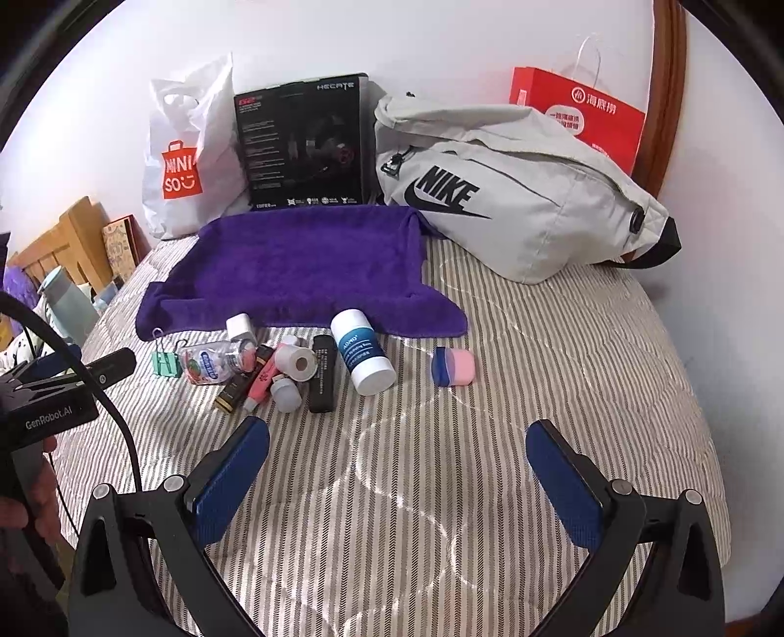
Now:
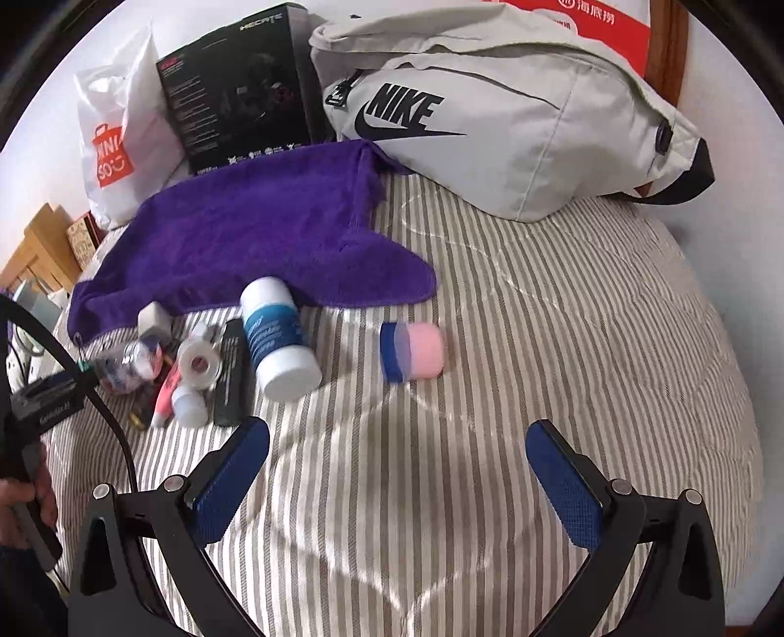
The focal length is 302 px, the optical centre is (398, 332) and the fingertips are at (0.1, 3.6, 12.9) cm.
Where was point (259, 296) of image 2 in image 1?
[351, 321]
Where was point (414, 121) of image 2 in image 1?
[455, 202]
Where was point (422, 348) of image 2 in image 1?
[461, 364]
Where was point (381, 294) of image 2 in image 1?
[433, 330]
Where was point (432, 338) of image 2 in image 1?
[468, 359]
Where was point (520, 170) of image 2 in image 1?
[529, 248]
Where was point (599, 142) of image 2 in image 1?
[586, 229]
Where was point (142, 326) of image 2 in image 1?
[232, 331]
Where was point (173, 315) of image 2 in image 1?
[256, 326]
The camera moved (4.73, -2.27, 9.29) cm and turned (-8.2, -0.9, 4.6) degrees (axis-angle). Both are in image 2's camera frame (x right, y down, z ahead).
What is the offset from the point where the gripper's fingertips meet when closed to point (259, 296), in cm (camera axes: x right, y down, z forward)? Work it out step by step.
Match in image 1: (351, 321)
Lens distortion: too large to triangulate
Depth by eye ≈ 17.3 cm
Right of the camera ≈ -8.7 cm
Down from the camera ≈ -2.3 cm
Offset = (right, down, depth) - fingertips = (-8.7, -2.3, 17.3) - (0.1, 3.6, 12.9) = (-8.8, -5.9, 4.4) cm
Would closing now pinch that exact spot? no
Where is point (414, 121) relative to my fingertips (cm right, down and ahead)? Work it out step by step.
Match in image 1: (455, 202)
Lens distortion: too large to triangulate
Depth by eye ≈ 23.0 cm
Right of the camera ≈ 1.5 cm
Down from the camera ≈ -19.6 cm
Offset = (right, down, depth) - fingertips = (1.5, -19.6, 23.0) - (0.1, 3.6, 12.9) = (1.4, -23.2, 10.1) cm
Would closing now pinch that exact spot? no
